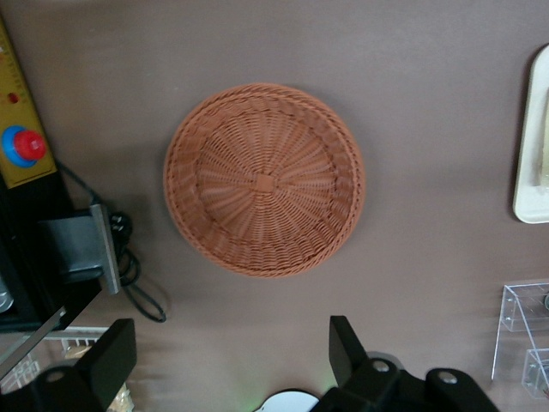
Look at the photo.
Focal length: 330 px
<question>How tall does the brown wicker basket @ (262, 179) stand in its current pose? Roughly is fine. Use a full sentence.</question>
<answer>As it sits, the brown wicker basket @ (262, 179) is 0.06 m tall.</answer>
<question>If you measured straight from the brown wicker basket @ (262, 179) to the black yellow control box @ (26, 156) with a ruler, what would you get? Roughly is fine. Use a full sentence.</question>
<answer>The segment joining the brown wicker basket @ (262, 179) and the black yellow control box @ (26, 156) has a length of 0.34 m.</answer>
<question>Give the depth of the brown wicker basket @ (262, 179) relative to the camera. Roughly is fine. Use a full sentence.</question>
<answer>Seen from the camera, the brown wicker basket @ (262, 179) lies at a depth of 0.52 m.</answer>
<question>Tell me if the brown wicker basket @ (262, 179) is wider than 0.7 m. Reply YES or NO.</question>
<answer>NO</answer>
